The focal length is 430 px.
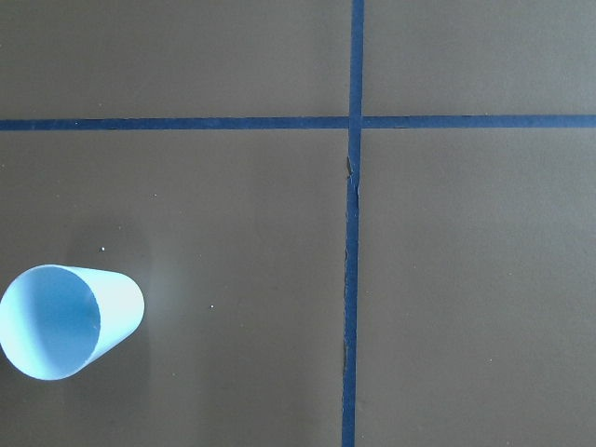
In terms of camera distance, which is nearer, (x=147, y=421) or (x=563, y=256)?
(x=563, y=256)

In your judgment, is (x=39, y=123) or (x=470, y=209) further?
(x=39, y=123)

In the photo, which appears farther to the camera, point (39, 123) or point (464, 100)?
point (39, 123)

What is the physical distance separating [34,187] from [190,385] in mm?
223

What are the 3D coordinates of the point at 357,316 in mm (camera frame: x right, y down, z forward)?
(47, 77, 351)

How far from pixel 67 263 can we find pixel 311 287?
21.6 centimetres

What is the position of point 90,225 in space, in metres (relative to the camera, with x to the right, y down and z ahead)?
(-0.183, 0.003, 0.378)

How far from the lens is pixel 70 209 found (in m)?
0.381

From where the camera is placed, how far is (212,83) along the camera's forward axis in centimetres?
37.2

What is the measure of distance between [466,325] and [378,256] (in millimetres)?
87

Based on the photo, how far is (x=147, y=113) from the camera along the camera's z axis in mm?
377

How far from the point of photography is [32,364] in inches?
11.63

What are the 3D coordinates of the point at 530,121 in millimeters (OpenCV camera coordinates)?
(185, -81, 344)

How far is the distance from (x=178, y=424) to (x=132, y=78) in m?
0.301

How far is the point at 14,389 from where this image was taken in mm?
378

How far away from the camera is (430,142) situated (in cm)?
35.1

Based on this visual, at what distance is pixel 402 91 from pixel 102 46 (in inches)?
10.52

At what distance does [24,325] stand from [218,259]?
147mm

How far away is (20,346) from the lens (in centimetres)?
29.9

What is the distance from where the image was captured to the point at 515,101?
346mm

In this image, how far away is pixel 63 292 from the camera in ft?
1.122
